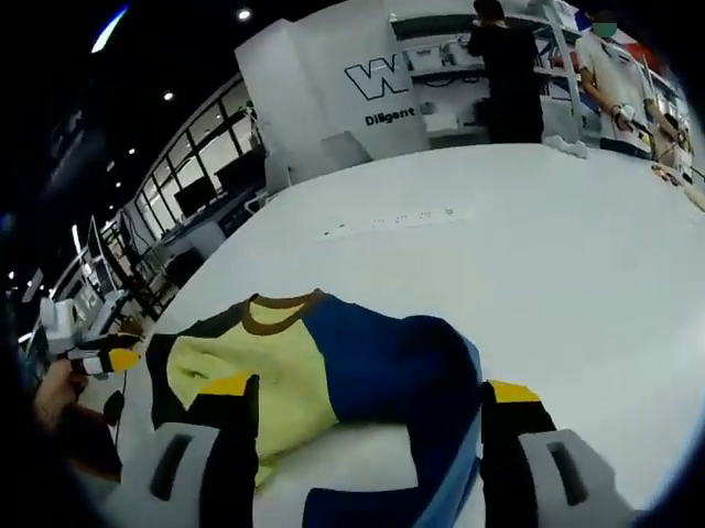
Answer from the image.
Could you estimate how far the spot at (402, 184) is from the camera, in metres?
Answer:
0.540 metres.
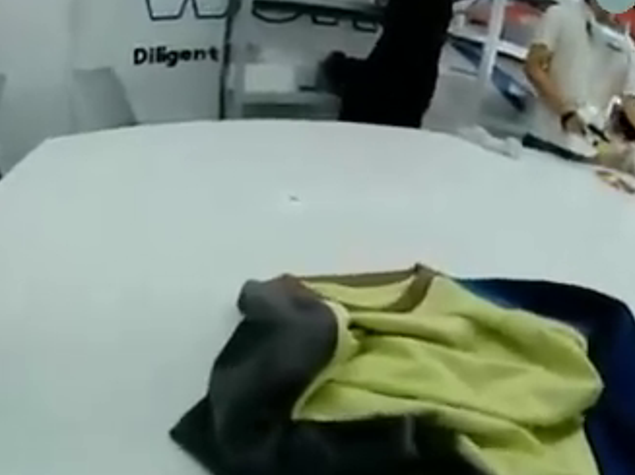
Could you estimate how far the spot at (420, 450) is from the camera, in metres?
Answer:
0.192 metres.
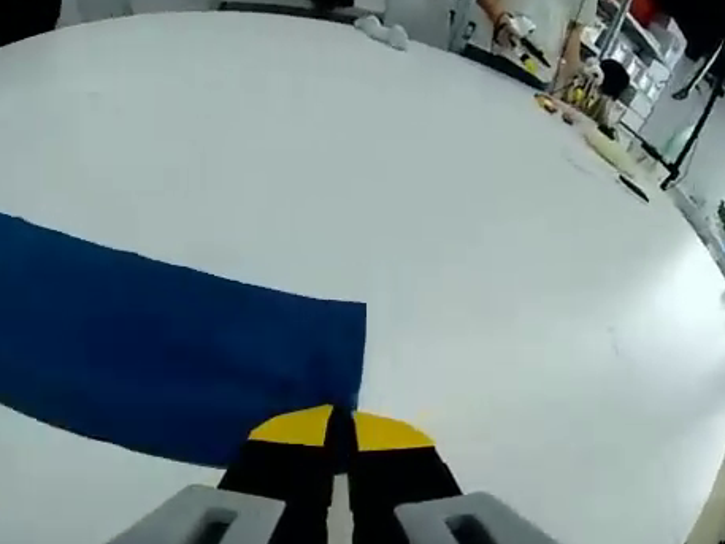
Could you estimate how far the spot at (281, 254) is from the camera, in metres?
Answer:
0.182 metres.
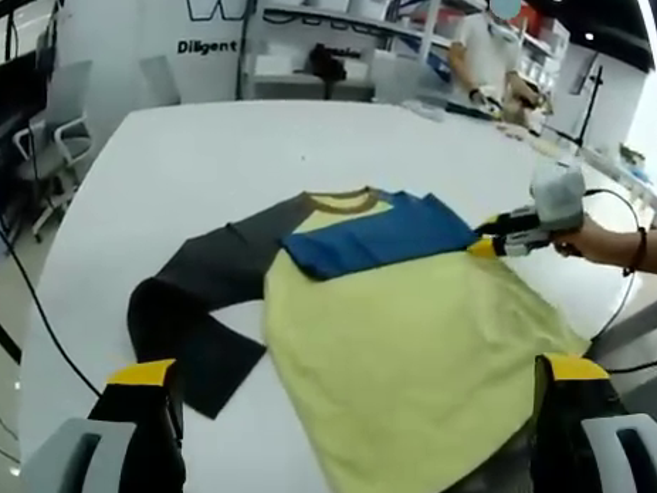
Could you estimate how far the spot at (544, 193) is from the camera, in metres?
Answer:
0.292 metres.
